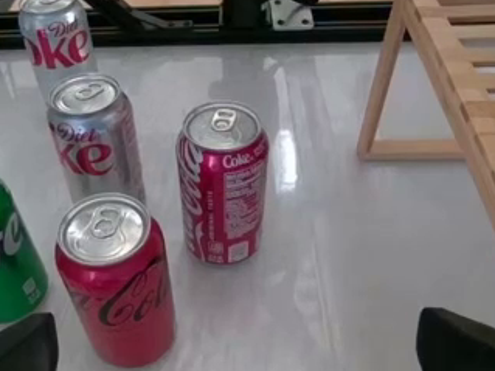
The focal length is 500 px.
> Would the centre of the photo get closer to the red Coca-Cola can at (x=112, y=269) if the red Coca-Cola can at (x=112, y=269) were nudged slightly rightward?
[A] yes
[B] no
A
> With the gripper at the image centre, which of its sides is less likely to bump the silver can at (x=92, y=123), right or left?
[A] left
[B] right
B
